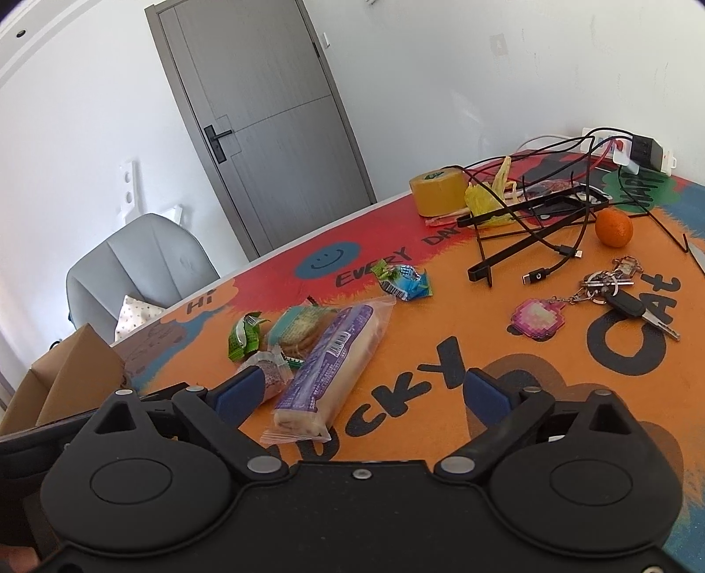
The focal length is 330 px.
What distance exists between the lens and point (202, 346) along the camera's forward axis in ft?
1.17

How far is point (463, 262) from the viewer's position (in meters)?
0.32

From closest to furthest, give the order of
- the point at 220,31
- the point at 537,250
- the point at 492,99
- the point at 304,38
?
1. the point at 537,250
2. the point at 492,99
3. the point at 220,31
4. the point at 304,38

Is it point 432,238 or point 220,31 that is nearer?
point 432,238

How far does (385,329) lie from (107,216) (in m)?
1.96

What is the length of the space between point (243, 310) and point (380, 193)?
5.280 ft

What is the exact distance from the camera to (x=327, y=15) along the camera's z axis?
1190mm

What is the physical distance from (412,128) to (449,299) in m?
1.08

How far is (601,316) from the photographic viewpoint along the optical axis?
0.660ft

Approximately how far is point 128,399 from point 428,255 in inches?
12.81

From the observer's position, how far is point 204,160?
1557 mm

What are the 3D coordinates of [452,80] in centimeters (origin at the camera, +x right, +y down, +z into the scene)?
(25.6, -60.0, 77.9)

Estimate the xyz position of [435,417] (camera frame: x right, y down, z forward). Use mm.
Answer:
(45, 79, 191)

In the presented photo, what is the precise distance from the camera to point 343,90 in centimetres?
155.1

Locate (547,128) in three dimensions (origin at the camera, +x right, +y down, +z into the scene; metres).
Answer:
(0.406, -0.356, 0.578)

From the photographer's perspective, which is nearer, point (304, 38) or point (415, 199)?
point (415, 199)

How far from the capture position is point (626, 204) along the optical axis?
30.6cm

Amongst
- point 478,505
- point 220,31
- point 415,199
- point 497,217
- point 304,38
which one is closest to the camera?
point 478,505

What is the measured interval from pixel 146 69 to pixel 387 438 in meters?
2.04

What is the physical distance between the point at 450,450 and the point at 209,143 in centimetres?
185.2

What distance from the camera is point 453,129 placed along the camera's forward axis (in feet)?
3.00

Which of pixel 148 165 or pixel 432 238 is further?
pixel 148 165

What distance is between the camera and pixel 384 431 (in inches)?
7.66
